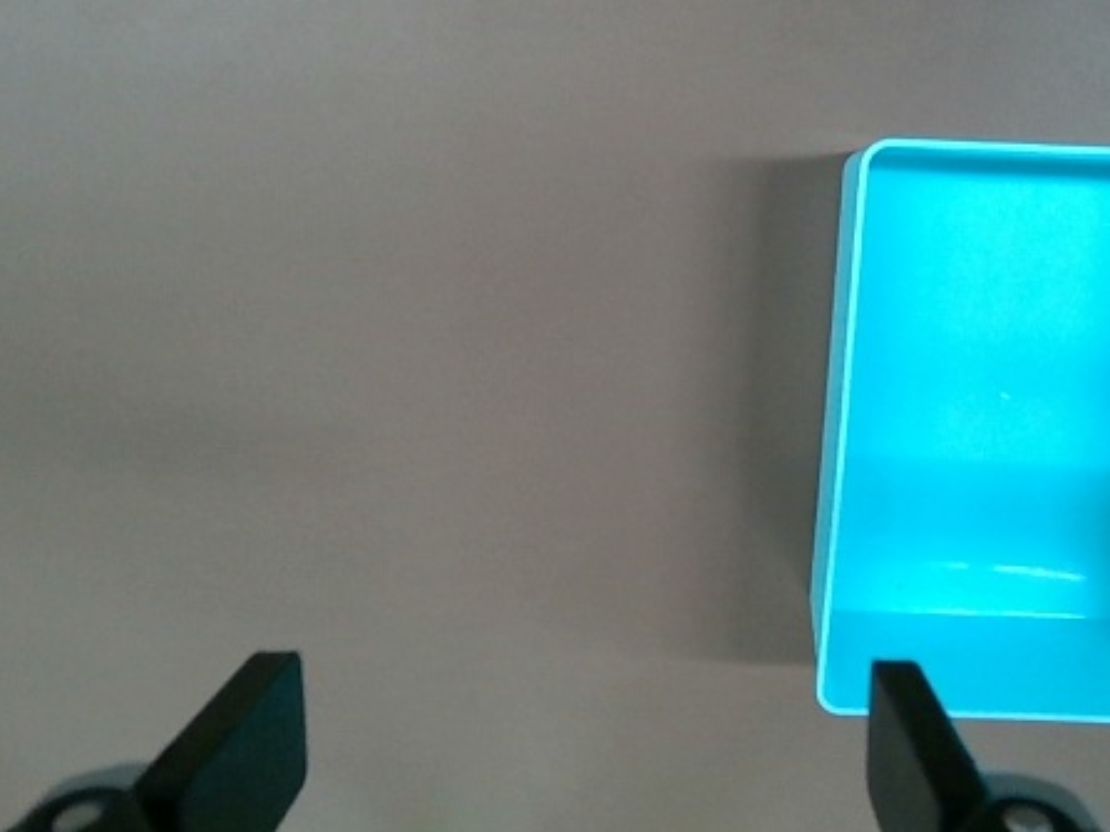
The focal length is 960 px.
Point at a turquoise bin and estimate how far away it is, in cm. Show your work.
Pixel: (840, 396)
Opposite edges: (1050, 722), (1095, 148)
Size in pixels = sqrt((1095 - 1050)^2 + (722 - 148)^2) = 576 px
True size ≈ 31.3 cm
Depth = focal length * true size / size in pixels = 960 * 31.3 / 576 = 52.2 cm
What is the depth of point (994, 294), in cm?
55.2
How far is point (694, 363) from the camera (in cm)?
56.2
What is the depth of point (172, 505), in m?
0.59
